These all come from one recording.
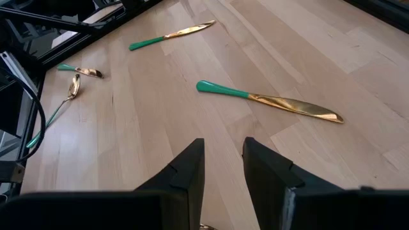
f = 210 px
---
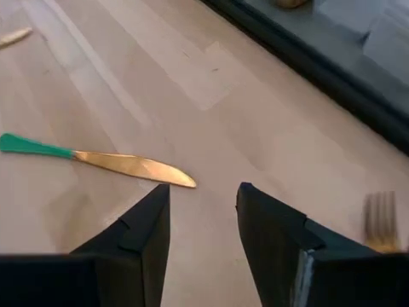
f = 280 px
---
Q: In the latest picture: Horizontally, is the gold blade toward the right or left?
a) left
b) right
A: a)
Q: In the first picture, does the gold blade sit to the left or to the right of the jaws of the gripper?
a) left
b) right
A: b)
